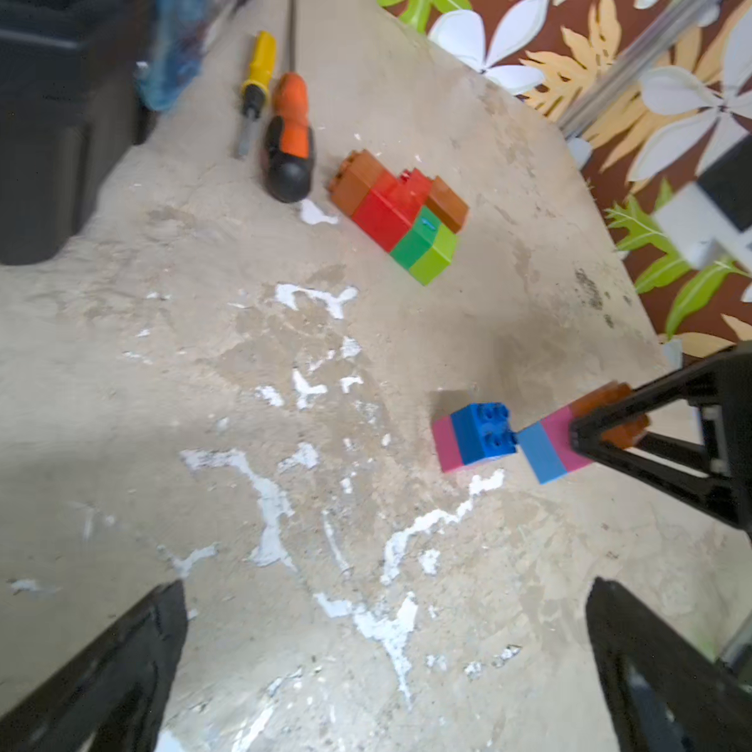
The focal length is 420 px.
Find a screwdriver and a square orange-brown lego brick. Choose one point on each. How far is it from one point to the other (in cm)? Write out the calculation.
Screwdriver: pixel (290, 136), depth ≈ 26.2 cm
Square orange-brown lego brick: pixel (361, 168), depth ≈ 29.4 cm
Difference across the image ≈ 4.2 cm
Depth difference = 29.4 - 26.2 = 3.2 cm
Total distance = sqrt(difference across the image^2 + depth difference^2) = sqrt(4.2^2 + 3.2^2) = 5.3 cm
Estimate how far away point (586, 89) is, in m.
0.741
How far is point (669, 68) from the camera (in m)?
0.672
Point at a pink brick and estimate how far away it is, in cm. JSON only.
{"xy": [444, 432], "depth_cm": 27.2}
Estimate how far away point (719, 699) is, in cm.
6.4
